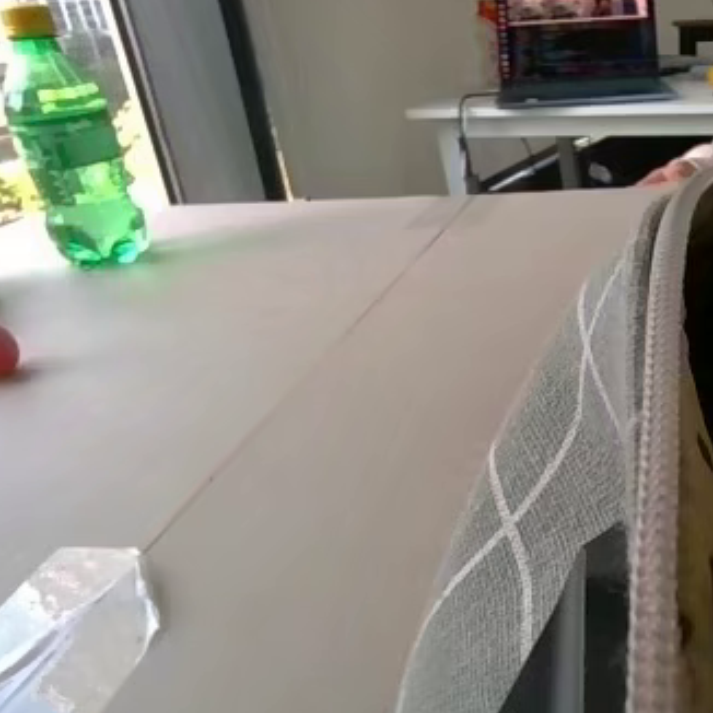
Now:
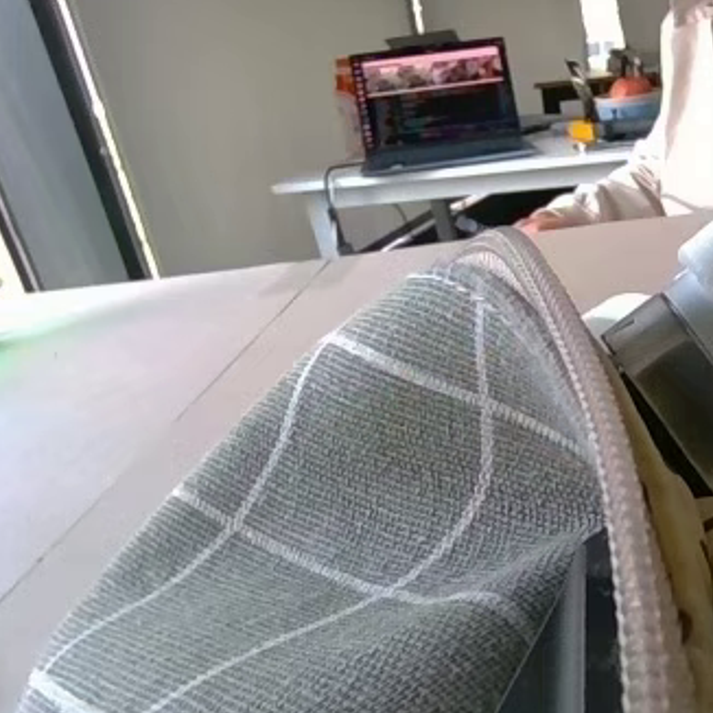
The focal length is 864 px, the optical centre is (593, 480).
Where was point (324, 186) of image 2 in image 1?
[458, 115]
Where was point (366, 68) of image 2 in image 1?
out of view
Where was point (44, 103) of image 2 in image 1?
[201, 14]
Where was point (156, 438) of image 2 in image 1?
[312, 367]
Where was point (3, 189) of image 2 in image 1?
[157, 97]
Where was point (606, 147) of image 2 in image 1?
out of view
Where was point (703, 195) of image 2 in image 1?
out of view
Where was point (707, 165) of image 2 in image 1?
out of view
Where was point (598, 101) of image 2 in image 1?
out of view
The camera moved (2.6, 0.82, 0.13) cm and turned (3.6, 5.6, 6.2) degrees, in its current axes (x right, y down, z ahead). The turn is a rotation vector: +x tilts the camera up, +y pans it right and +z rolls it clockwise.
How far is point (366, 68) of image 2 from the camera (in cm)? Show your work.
In image 1: out of view, so can't triangulate
Depth ≈ 142.7 cm
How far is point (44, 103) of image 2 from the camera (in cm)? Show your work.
In image 1: (201, 14)
Lens distortion: too large to triangulate
Depth ≈ 116.2 cm
